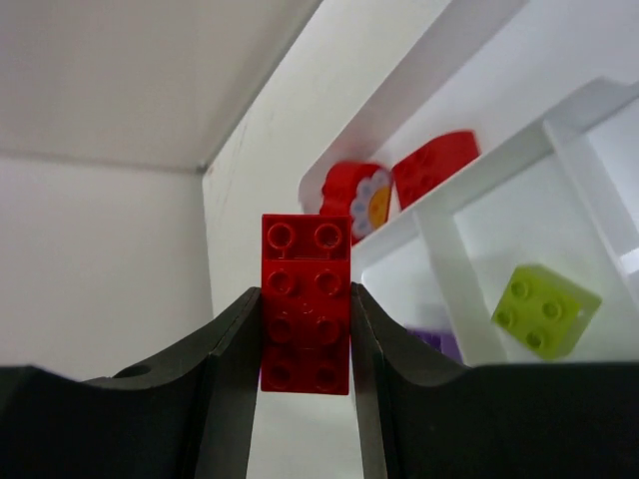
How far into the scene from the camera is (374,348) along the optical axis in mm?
86

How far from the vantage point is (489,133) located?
0.21 metres

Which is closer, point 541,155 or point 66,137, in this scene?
point 541,155

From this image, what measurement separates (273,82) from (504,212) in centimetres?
33.7

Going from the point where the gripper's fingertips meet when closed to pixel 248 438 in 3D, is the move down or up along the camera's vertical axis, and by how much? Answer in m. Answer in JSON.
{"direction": "down", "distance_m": 0.035}

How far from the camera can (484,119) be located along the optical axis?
21.8 cm

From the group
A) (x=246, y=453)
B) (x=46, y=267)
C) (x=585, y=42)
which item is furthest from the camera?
(x=46, y=267)

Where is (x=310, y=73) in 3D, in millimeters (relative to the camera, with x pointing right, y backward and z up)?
(-11, -384, 165)

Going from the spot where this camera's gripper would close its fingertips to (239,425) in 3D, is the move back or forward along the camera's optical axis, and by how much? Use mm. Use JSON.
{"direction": "back", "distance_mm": 51}

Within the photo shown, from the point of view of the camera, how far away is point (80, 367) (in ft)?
1.99

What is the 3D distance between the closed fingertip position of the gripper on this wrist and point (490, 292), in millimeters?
116

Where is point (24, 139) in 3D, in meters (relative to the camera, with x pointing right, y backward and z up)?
(-0.423, -0.555, 0.147)

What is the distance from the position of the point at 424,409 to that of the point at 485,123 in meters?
0.21

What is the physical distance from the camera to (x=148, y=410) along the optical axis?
0.163ft

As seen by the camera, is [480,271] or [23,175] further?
[23,175]

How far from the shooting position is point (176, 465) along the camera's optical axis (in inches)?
2.52

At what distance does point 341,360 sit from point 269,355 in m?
0.03

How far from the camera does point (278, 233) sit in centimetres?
13.9

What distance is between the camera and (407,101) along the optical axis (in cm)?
24.7

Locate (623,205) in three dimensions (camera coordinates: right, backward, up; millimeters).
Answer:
(123, -158, 15)

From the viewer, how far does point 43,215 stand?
62.9 centimetres

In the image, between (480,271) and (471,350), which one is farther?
(480,271)

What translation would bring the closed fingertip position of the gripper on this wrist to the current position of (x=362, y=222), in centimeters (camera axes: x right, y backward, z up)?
(3.4, -12.2, 3.3)

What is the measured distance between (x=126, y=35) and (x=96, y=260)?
0.40 metres

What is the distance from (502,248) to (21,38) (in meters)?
0.46

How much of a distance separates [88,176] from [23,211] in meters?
0.11

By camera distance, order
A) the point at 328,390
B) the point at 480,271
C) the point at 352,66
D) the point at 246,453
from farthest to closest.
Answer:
the point at 352,66
the point at 480,271
the point at 328,390
the point at 246,453
